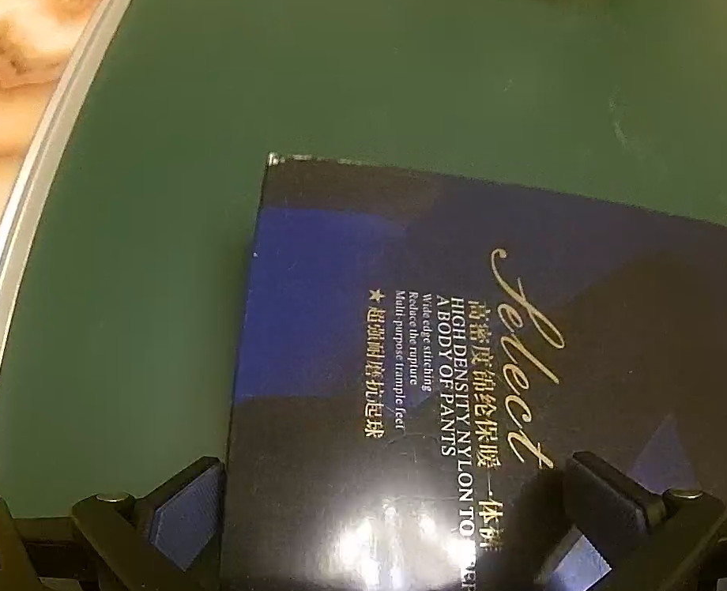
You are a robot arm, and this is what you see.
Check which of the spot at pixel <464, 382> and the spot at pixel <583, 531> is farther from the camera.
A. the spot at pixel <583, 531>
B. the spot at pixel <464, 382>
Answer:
B
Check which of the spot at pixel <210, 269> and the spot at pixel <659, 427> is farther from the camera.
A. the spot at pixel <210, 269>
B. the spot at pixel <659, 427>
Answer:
A
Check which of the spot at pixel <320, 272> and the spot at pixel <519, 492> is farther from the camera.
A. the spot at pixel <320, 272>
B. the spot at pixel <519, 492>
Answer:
A
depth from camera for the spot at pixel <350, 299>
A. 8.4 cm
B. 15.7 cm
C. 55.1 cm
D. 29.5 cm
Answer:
B
